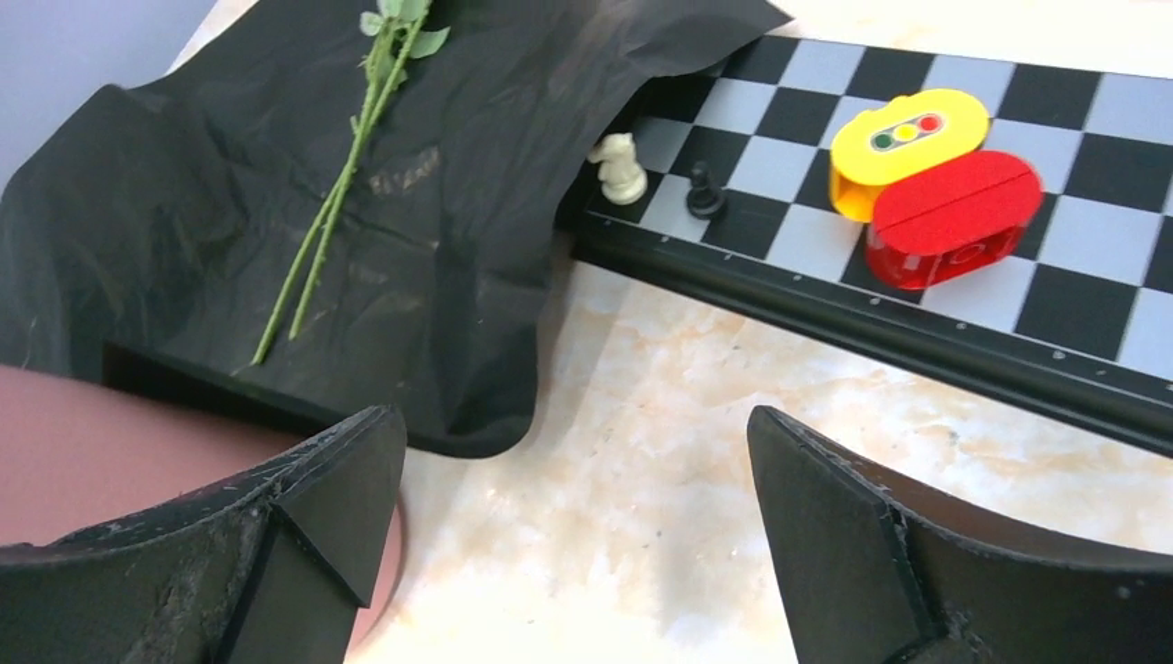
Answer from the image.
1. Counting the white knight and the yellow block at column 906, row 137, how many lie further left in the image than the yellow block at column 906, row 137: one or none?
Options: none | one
one
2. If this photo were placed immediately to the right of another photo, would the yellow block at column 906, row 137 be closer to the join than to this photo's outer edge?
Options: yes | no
no
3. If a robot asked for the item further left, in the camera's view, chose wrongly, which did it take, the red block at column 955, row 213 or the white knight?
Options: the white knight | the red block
the red block
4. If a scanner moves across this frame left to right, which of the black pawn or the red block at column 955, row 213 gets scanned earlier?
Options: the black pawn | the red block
the black pawn
